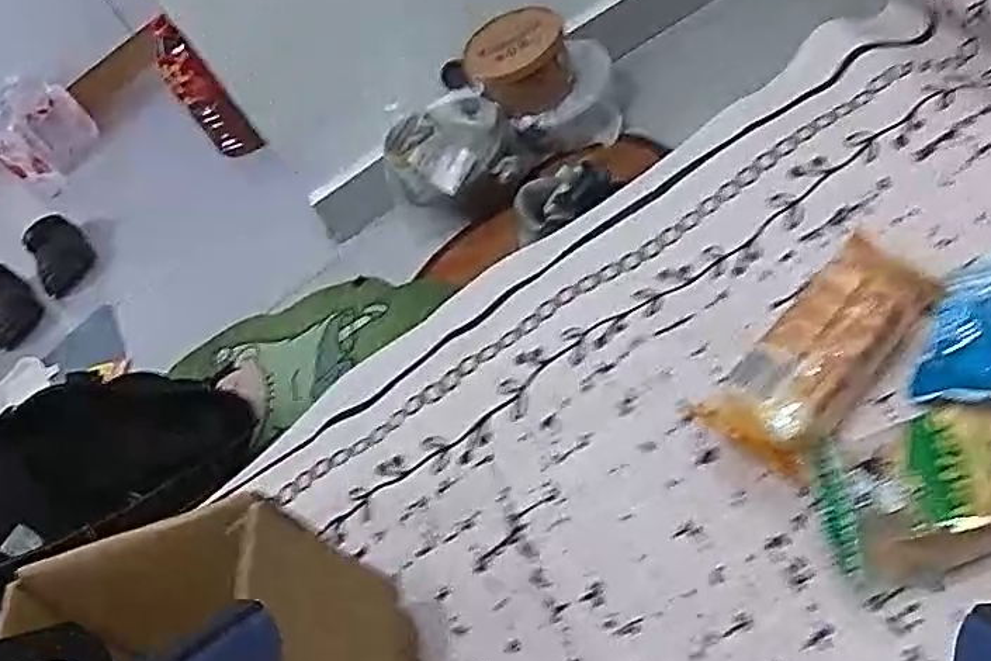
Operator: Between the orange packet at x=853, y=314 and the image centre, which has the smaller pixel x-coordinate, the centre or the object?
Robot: the centre
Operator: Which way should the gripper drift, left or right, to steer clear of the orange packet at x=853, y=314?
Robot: left
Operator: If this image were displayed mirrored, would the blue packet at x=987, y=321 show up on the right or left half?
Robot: left
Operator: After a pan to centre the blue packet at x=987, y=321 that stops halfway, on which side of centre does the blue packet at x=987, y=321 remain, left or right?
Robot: right
